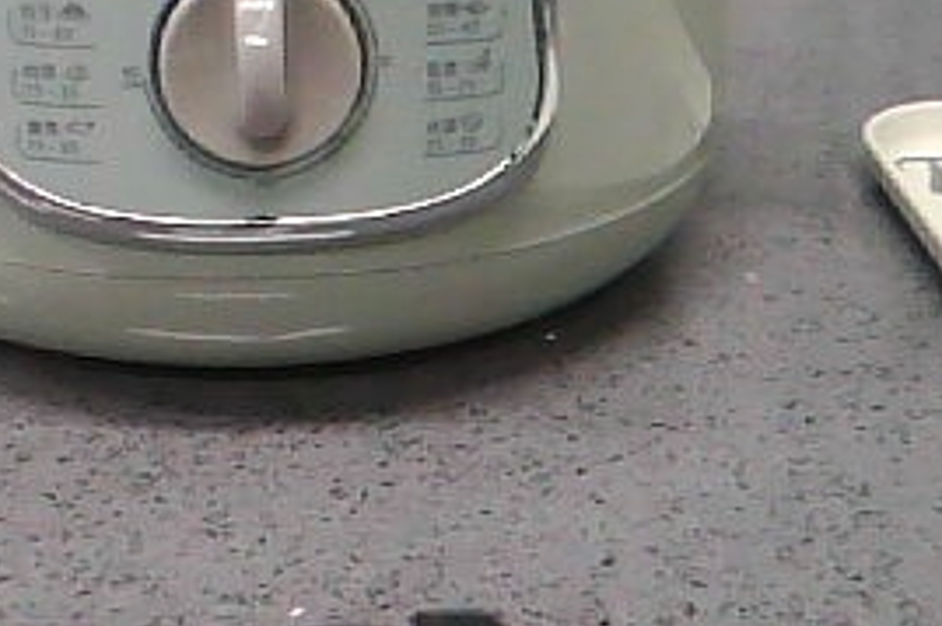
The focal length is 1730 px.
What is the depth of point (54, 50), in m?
0.332
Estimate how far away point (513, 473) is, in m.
0.358
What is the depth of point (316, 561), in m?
0.329
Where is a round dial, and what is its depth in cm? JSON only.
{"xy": [260, 50], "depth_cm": 32.0}
